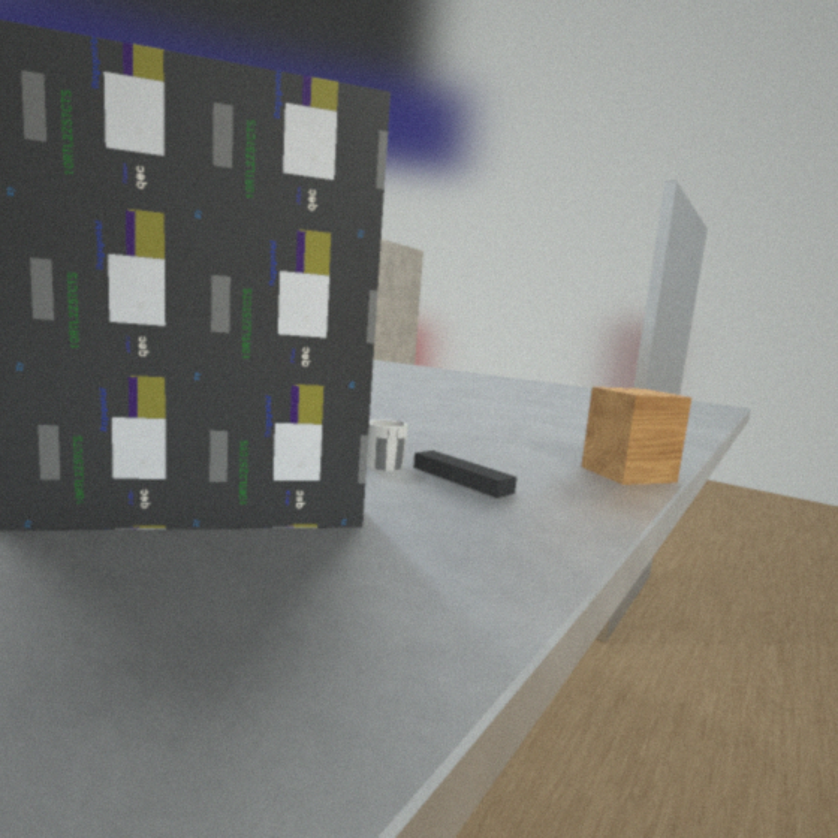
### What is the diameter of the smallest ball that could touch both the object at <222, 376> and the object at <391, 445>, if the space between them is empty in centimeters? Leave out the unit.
7.6

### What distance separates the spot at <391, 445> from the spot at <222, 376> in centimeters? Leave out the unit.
16.7

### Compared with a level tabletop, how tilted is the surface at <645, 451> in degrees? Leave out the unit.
90

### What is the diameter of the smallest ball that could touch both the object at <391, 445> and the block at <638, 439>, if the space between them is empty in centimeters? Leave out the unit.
16.2

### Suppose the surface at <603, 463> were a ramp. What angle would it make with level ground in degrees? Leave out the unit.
90

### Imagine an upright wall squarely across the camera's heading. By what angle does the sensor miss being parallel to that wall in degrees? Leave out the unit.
10

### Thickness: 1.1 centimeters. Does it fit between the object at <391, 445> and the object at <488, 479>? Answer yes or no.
No.

